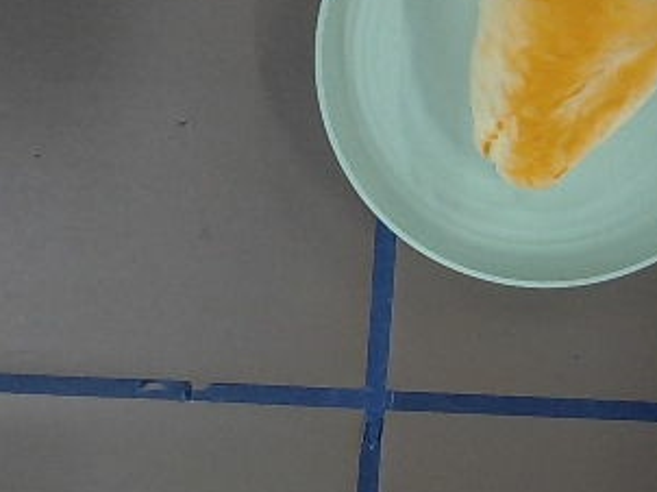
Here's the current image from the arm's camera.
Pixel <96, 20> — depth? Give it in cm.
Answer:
roughly 43.9 centimetres
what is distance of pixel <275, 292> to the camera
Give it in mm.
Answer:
roughly 473 millimetres
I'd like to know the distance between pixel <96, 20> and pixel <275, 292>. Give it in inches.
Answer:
roughly 5.8 inches
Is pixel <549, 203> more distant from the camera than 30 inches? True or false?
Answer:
false
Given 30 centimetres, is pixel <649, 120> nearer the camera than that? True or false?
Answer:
false
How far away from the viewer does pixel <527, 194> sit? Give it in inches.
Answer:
roughly 17.8 inches
